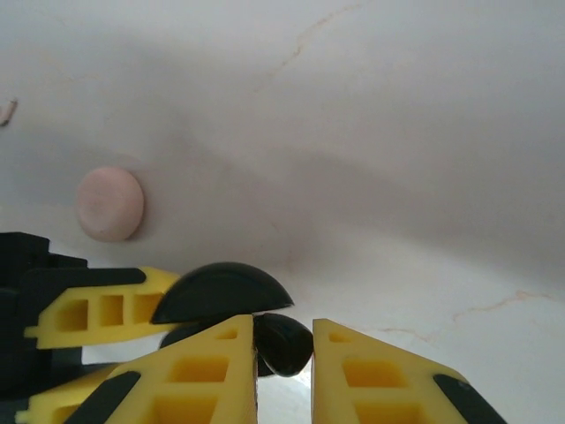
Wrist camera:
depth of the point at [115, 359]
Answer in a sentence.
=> The point at [115, 359] appears at a camera distance of 23.4 cm.
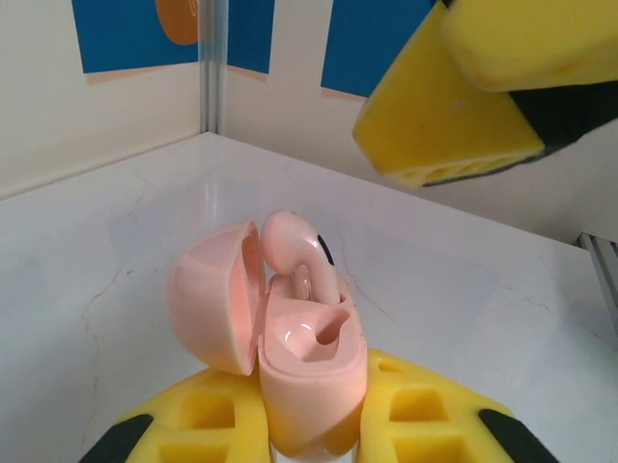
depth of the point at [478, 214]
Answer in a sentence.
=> The point at [478, 214] appears at a camera distance of 67.4 cm.
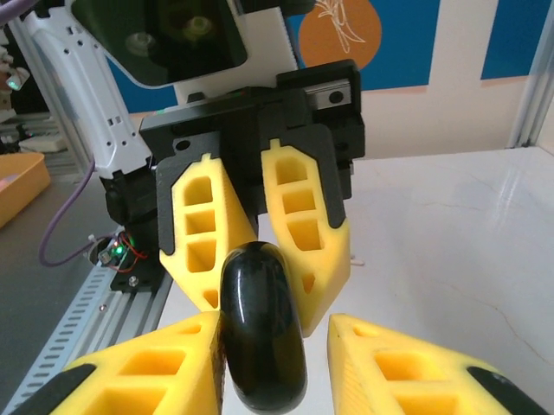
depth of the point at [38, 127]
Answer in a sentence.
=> The point at [38, 127] appears at a camera distance of 109.2 cm.
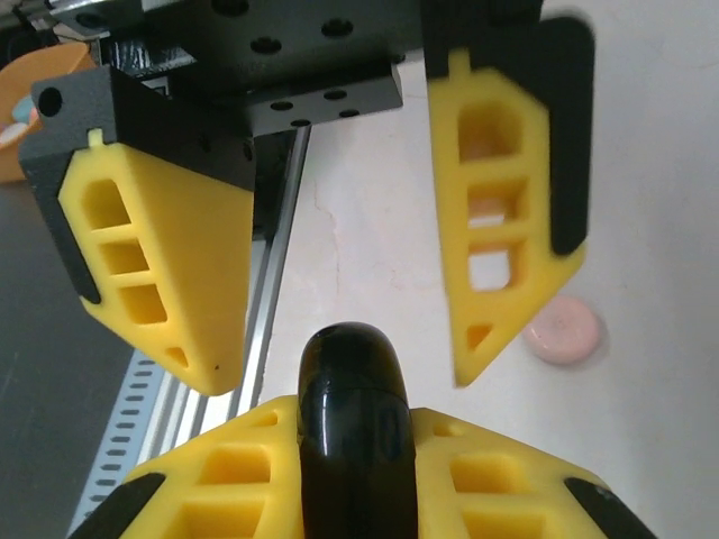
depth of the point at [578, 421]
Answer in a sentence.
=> The point at [578, 421] appears at a camera distance of 28.2 cm.
